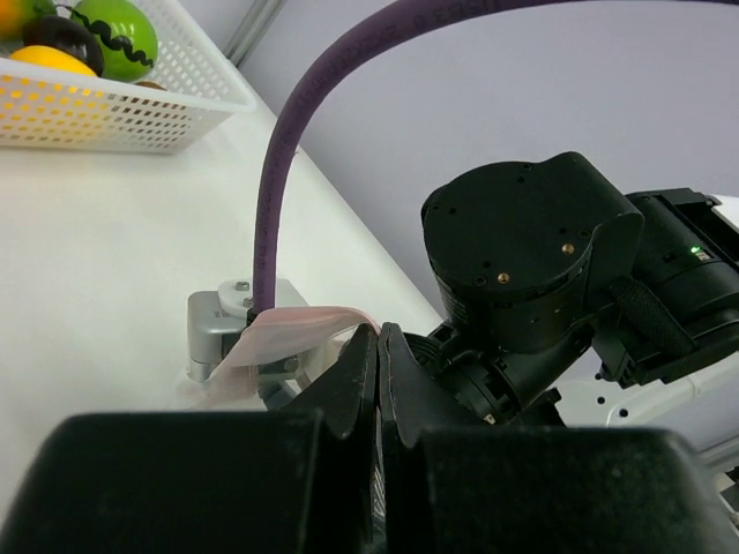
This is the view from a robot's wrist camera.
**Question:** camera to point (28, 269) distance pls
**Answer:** 12.3 inches

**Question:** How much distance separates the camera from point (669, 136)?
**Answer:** 23.5 inches

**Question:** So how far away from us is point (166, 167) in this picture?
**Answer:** 19.3 inches

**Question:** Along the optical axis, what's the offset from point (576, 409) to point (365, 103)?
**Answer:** 13.9 inches

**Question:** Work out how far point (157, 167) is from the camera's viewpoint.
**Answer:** 18.9 inches

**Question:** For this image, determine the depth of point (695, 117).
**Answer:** 22.9 inches

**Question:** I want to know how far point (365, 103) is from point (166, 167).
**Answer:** 15.1 inches

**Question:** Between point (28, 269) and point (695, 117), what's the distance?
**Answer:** 29.2 inches

